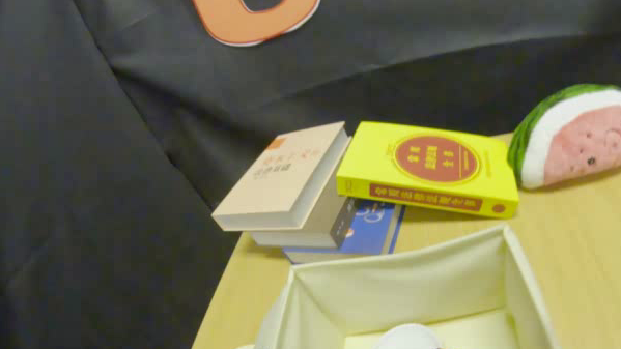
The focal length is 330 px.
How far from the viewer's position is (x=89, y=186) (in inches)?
26.61

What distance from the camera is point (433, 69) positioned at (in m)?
0.650

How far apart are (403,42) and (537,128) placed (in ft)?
1.184

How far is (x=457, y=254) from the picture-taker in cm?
23.8

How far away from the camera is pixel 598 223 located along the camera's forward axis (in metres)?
0.321

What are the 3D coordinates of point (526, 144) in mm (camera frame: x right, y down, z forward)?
(321, -62, 429)

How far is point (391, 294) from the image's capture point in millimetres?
276

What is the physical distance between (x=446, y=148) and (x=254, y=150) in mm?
507

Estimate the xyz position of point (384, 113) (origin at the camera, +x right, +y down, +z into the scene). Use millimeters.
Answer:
(161, -160, 727)

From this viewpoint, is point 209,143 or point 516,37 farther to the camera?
point 209,143

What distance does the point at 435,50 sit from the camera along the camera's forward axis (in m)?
0.627

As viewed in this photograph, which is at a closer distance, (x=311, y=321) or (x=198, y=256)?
(x=311, y=321)

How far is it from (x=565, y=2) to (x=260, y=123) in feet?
2.629

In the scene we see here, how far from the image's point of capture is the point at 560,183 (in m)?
0.425

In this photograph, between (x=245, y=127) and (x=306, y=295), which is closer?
(x=306, y=295)

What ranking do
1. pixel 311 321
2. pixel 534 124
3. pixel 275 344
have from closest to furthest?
pixel 275 344, pixel 311 321, pixel 534 124

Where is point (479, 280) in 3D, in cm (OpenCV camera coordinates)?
(14.7, 10.4, 25.2)

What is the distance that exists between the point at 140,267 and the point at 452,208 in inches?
29.36

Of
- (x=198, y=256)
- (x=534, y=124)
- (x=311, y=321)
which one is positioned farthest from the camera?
(x=198, y=256)

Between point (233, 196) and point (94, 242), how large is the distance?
0.431 m

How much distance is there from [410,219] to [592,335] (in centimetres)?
33.6

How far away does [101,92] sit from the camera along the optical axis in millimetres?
712

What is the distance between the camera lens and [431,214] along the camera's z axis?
1.605 ft
